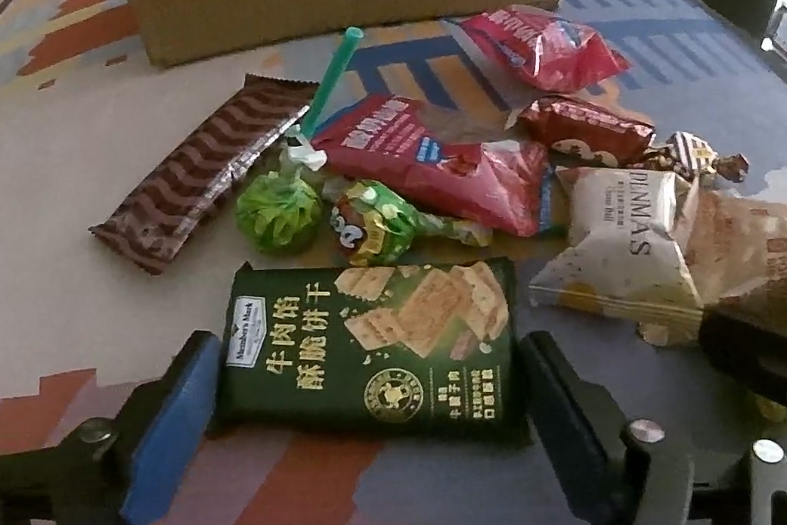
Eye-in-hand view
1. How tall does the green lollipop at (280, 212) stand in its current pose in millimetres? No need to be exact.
It stands 24 mm high.
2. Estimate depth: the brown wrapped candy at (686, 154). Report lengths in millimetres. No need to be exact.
Depth: 144 mm.
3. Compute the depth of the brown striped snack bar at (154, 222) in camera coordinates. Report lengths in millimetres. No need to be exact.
About 144 mm.
